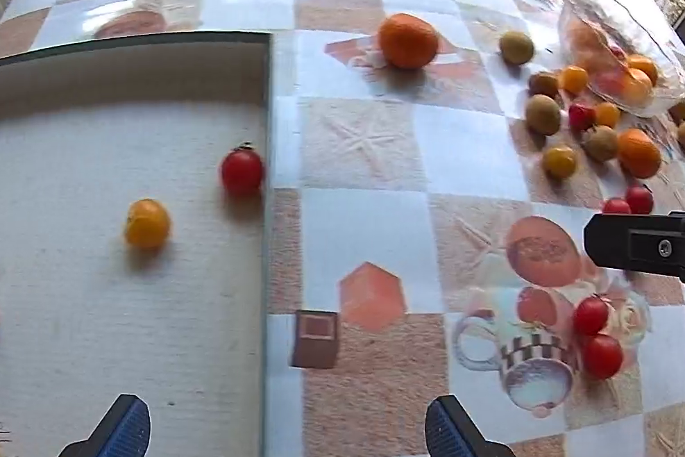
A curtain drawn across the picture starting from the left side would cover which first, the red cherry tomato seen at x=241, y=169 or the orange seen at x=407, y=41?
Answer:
the red cherry tomato
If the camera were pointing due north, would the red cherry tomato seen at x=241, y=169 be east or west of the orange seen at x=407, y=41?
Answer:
west
